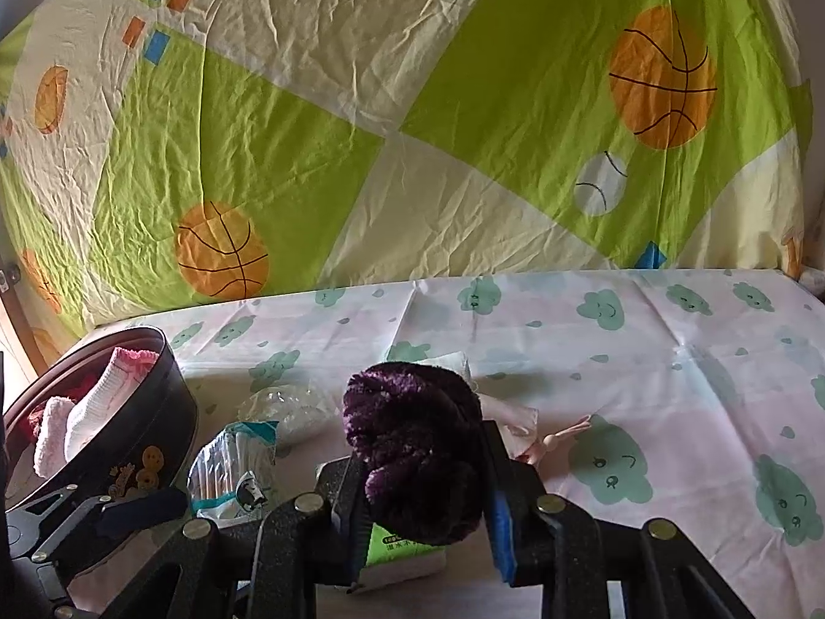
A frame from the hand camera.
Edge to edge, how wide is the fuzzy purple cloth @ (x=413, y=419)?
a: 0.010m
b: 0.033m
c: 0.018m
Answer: b
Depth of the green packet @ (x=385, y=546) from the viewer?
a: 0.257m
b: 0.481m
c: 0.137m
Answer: c
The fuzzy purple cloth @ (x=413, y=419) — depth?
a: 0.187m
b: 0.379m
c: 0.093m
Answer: c
